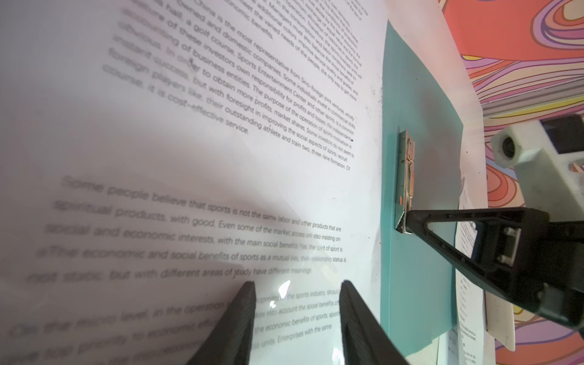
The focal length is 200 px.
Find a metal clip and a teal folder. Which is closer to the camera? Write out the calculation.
Metal clip: pixel (404, 193), depth ~ 19.5 cm
Teal folder: pixel (418, 295), depth ~ 21.6 cm
Depths: 19.5 < 21.6
Closer to the camera: metal clip
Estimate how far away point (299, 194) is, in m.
0.118
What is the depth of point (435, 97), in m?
0.300
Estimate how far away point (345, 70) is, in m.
0.156
